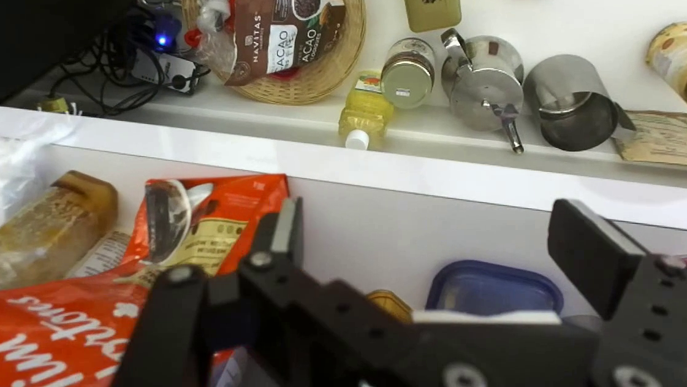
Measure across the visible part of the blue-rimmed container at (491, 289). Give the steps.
Actual size ≈ 7.7 cm
Opposite edges: (432, 282), (563, 297)
Size in pixels = √((563 - 432)² + (297 - 282)²) = 132 px
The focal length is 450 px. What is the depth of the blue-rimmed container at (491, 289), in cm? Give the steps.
Distance = focal length × actual size / size in pixels = 450 × 7.7 / 132 = 26.2 cm
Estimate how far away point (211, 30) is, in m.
0.65
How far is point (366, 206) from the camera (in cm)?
27.9
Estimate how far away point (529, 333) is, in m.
0.09
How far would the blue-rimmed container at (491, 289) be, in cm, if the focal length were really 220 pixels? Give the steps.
Distance = focal length × actual size / size in pixels = 220 × 7.7 / 132 = 12.8 cm
